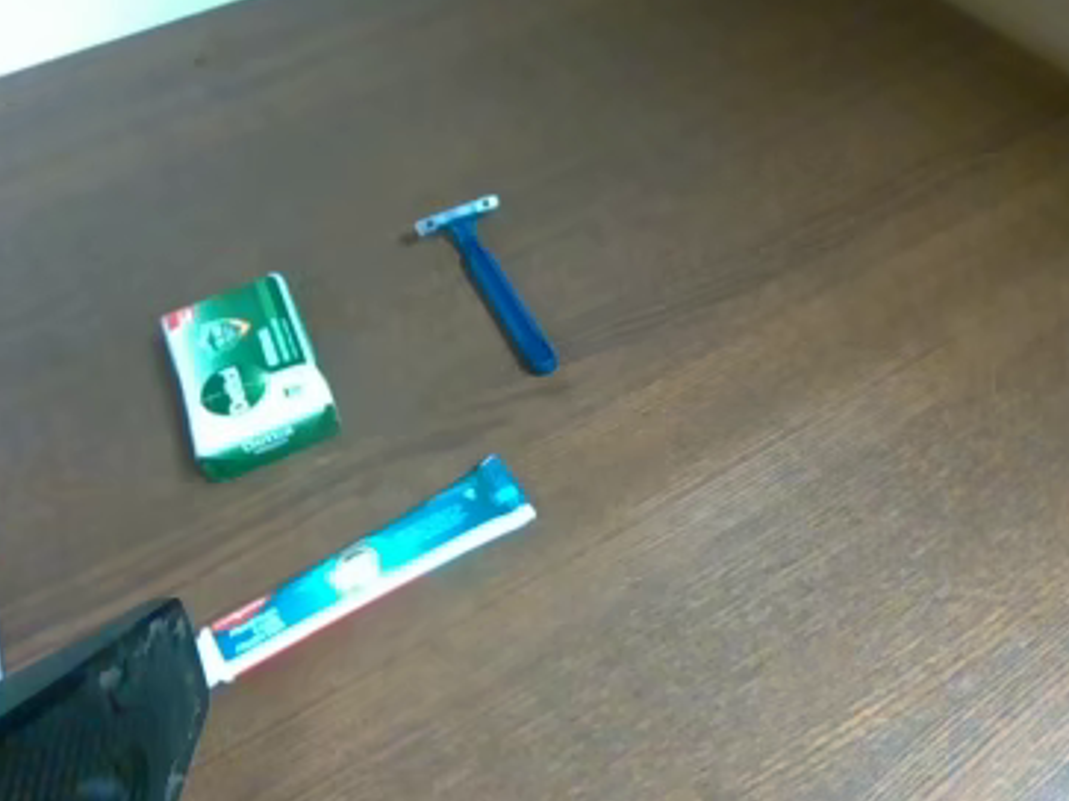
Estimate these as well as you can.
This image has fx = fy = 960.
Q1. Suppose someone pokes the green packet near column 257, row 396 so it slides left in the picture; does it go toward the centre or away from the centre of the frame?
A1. away from the centre

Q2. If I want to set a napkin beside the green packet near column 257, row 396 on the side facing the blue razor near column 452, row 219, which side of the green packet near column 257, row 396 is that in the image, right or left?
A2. right

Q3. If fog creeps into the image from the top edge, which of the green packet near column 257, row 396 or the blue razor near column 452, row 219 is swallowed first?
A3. the blue razor

